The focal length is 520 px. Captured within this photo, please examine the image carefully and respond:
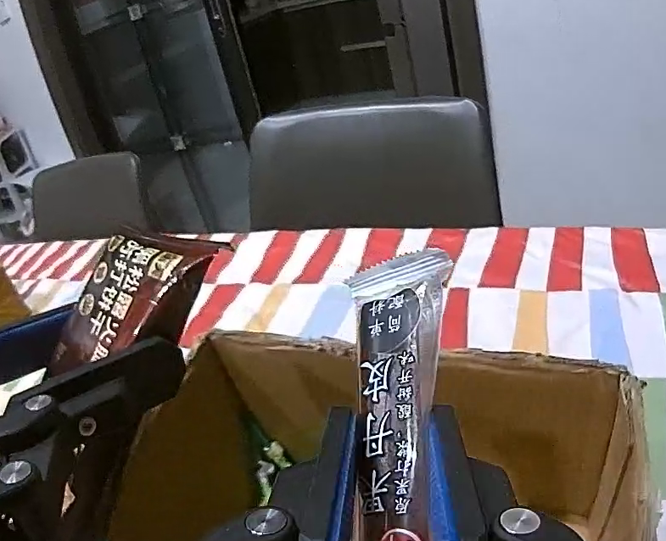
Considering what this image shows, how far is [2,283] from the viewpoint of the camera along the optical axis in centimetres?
64.4

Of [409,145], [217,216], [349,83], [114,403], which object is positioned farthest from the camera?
[349,83]

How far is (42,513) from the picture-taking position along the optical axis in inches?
3.19

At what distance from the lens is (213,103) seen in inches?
66.04

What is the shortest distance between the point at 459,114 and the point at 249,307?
36.5 cm

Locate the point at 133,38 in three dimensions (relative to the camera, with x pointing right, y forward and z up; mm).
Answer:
(-709, 1600, 799)

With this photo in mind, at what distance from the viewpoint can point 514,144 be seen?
4.148 ft

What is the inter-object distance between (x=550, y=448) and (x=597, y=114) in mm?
1135

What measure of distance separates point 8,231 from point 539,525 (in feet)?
7.911

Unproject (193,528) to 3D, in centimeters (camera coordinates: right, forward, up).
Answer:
(-8.5, 27.3, -15.0)

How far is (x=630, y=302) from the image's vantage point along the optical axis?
424mm

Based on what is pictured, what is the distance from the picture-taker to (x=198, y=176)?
1.911 metres

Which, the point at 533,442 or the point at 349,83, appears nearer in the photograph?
the point at 533,442

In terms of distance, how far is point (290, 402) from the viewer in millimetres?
305

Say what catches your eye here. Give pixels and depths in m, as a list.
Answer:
- box (586, 451): 0.238 m
- green packet (264, 460): 0.336 m

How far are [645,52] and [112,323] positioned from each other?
1260 millimetres

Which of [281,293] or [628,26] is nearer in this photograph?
[281,293]

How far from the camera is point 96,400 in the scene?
4.60 inches
